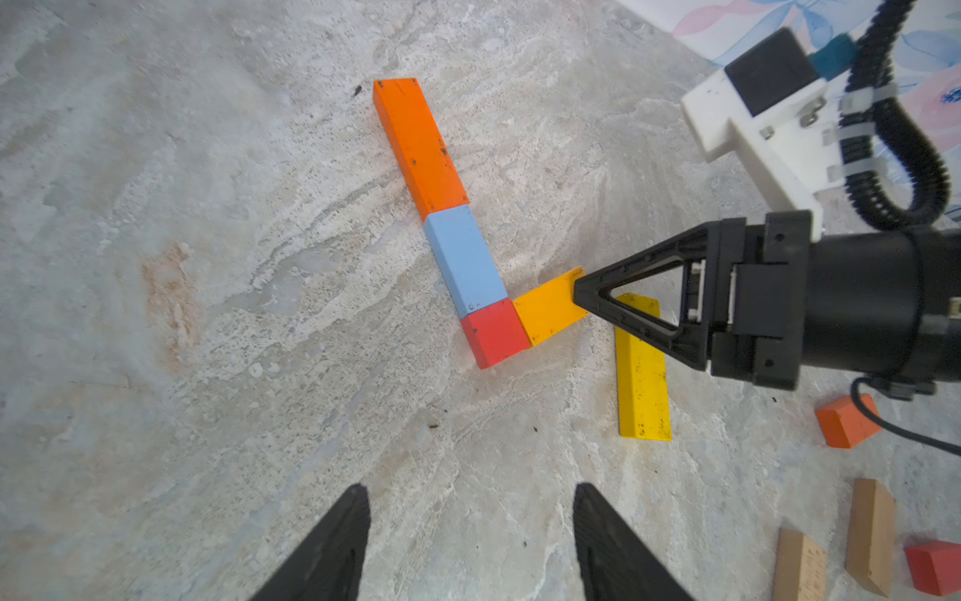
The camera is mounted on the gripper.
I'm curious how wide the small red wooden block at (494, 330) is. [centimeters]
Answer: 3.3 cm
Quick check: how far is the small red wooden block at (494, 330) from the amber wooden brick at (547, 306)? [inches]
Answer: 1.6 in
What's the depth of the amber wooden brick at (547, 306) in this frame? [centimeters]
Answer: 20.8 cm
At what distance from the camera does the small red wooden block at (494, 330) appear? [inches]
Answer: 7.5 in
